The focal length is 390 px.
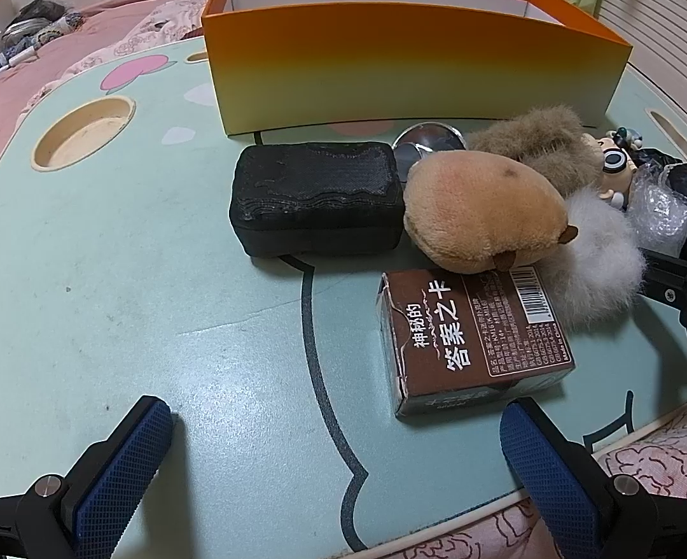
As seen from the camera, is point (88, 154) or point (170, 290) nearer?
point (170, 290)

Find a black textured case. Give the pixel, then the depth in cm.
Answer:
(316, 197), 12.5 cm

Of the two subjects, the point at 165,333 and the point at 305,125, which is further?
the point at 305,125

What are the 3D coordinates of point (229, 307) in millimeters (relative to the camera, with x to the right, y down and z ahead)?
(-40, 10, 133)

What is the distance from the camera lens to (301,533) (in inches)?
3.63

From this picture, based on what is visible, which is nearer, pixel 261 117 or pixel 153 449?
pixel 153 449

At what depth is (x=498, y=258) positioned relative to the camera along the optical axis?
105 millimetres

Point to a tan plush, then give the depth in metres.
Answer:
(483,218), 0.102 metres

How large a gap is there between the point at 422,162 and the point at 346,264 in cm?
4.7

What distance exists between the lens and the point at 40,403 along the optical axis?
4.19 inches

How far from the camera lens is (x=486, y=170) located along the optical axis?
109mm

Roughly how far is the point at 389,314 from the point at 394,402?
0.026 metres

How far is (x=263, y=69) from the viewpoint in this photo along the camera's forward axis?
15.8 centimetres

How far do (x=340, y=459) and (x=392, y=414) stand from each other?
0.021m

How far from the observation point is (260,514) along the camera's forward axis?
95mm

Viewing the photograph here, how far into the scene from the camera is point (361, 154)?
0.450ft

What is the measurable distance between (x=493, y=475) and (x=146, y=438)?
101 mm

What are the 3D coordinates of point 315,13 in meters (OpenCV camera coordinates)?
(-0.011, -0.113, 0.138)

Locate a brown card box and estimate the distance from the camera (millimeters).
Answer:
[470, 345], 104 millimeters

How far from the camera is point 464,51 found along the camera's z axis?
0.532ft
